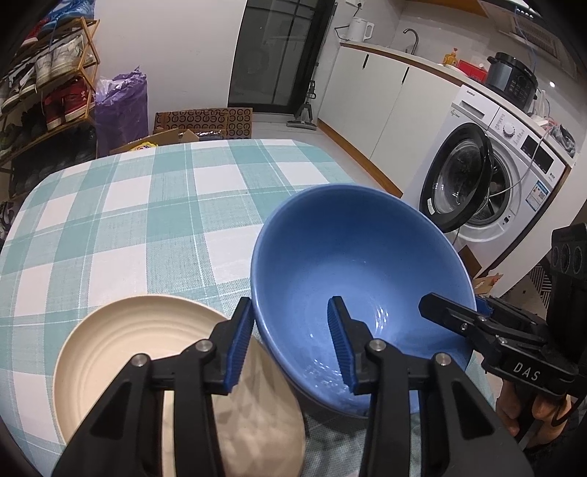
Query: Point to a blue bowl, then give the depth in millimeters.
Result: (360, 275), 192 millimetres
Query: What's the distance to the spot at (158, 181) from the camera position? [millimeters]
Result: 300 millimetres
Query: Which is at a greater distance from the camera, the spot at (435, 163) or the spot at (316, 338)?
Result: the spot at (435, 163)
Query: At which pixel can you see the checked tablecloth, and how far away, in millimeters?
Result: (110, 220), 231 millimetres
Query: Is a cream ridged plate in the frame?
Result: yes
